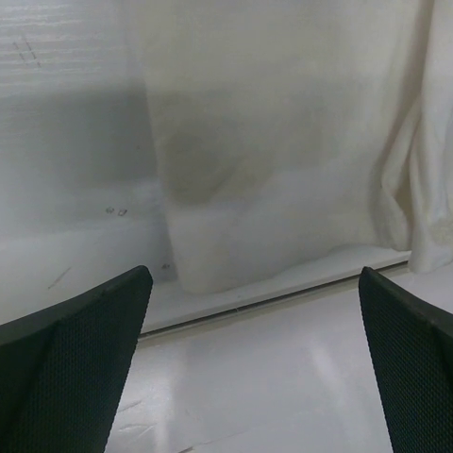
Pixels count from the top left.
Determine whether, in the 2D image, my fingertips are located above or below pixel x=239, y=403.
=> above
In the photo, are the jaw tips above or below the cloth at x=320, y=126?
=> below
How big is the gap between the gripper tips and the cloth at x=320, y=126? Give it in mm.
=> 74
